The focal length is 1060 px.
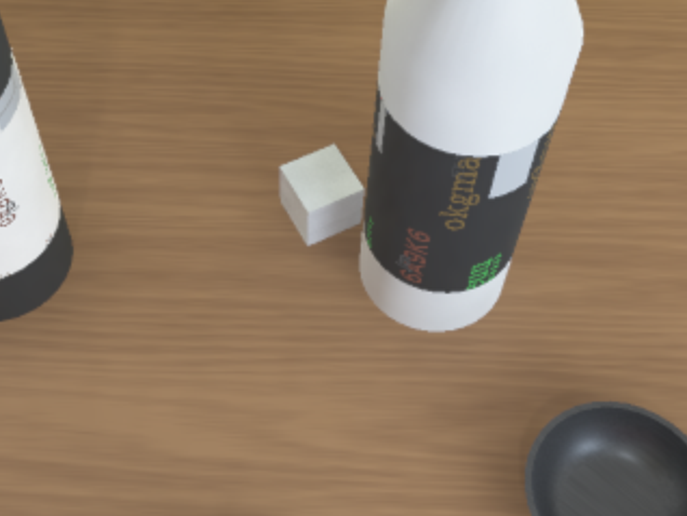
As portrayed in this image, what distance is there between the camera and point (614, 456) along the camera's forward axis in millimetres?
511

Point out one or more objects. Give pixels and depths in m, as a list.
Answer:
- bowl [623,497]: 0.503 m
- cube [320,195]: 0.547 m

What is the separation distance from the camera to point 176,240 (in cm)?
56.8

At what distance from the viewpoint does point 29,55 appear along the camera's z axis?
0.631 metres

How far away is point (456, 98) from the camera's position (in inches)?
15.35

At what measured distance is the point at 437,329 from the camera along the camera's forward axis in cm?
54.4

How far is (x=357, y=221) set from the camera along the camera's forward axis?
0.575 m
